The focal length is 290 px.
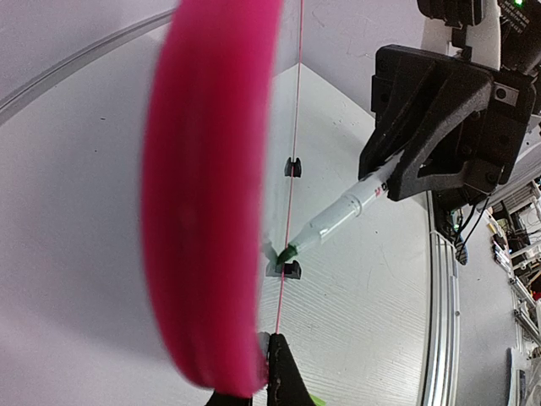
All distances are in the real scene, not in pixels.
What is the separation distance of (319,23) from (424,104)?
1.956 feet

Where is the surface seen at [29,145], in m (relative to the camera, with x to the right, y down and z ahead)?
(-0.274, -0.061, 0.256)

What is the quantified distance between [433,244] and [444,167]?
48.9 centimetres

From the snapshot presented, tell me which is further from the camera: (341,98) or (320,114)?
(341,98)

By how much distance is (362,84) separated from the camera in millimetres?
662

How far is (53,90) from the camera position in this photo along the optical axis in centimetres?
30.4

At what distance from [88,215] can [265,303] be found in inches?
8.40

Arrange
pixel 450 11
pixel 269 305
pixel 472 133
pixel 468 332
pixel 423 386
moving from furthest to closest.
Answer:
pixel 468 332 → pixel 423 386 → pixel 269 305 → pixel 472 133 → pixel 450 11

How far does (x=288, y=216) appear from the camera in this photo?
1.262 ft

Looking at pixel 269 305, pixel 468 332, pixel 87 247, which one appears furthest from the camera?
pixel 468 332

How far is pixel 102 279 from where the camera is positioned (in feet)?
0.784

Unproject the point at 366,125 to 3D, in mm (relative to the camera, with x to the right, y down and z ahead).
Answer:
(243, -171, 637)

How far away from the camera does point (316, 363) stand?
0.967 feet

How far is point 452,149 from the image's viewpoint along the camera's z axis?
13.1 cm

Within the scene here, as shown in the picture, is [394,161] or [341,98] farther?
[341,98]

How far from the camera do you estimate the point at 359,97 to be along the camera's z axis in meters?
0.687

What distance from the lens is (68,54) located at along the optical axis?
35.0 cm

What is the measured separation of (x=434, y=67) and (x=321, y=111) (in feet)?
1.522

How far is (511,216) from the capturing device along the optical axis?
1.516 metres

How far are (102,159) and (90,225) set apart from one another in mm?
84

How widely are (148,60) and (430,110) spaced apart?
44.7 centimetres

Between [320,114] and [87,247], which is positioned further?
[320,114]

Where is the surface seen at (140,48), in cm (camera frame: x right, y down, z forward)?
(-21.1, -25.7, 42.0)
